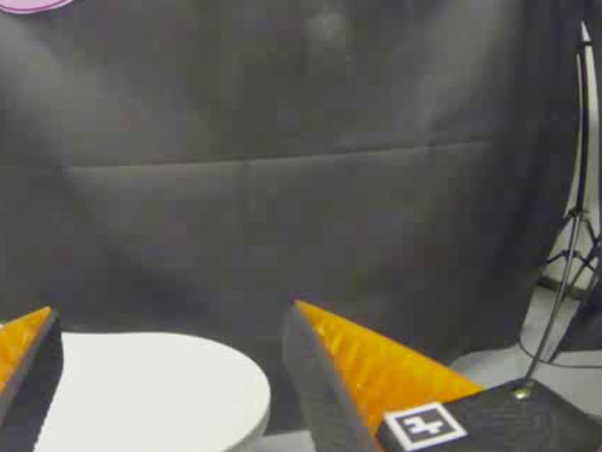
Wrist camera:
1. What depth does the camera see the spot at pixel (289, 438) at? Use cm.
87.6 centimetres.
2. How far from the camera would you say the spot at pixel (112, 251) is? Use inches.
31.1 inches.
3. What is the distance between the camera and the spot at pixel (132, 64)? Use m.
0.695 metres.
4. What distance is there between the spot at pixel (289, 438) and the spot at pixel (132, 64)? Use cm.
88.5 centimetres.
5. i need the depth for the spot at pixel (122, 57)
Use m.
0.687 metres.
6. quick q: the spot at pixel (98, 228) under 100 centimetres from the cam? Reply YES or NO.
YES.
